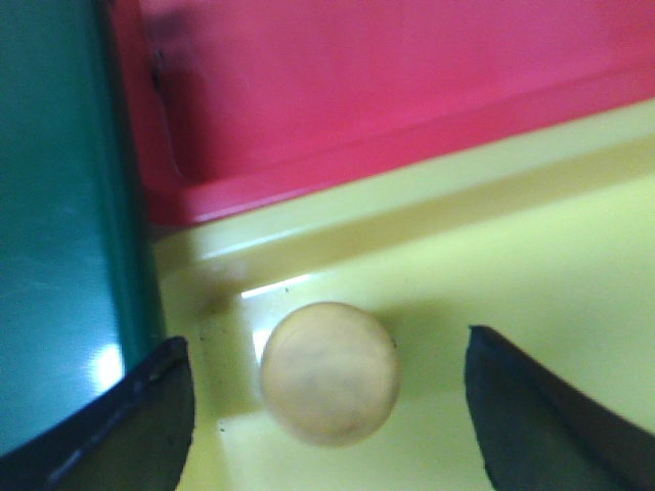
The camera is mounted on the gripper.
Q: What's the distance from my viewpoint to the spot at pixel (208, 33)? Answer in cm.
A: Its depth is about 24.4 centimetres.
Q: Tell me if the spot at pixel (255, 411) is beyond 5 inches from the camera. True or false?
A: True.
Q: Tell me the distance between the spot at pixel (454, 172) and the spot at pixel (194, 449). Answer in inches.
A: Around 5.8 inches.
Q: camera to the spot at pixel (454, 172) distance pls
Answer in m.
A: The depth is 0.190 metres.
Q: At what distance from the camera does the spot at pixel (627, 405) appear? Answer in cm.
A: Maybe 19.8 centimetres.
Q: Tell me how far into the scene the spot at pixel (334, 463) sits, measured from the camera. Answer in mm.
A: It's roughly 204 millimetres from the lens.
